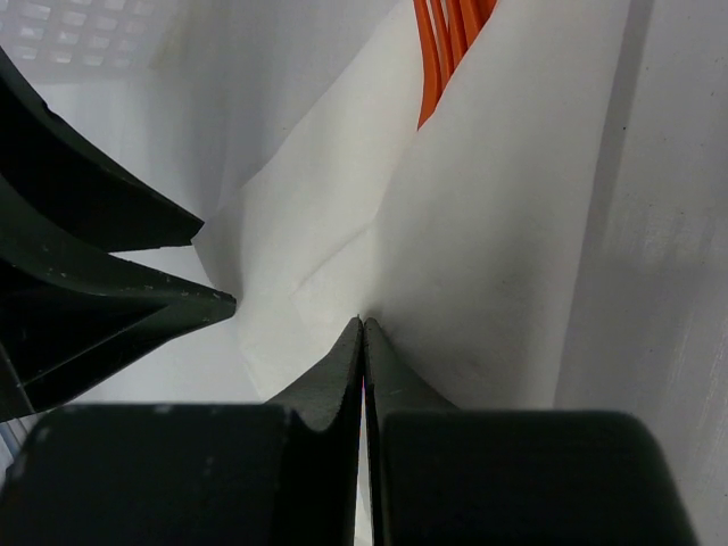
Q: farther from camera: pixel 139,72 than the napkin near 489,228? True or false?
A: True.
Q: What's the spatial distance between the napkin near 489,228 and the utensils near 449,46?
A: Approx. 5.2 cm.
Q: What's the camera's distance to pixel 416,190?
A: Approx. 13.4 cm.
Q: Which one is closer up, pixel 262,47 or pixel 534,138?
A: Pixel 534,138.
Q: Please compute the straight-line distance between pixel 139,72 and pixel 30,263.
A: Approx. 17.4 cm.
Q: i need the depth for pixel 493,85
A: Approx. 11.6 cm.
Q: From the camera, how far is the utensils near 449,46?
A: Approx. 12.2 cm.
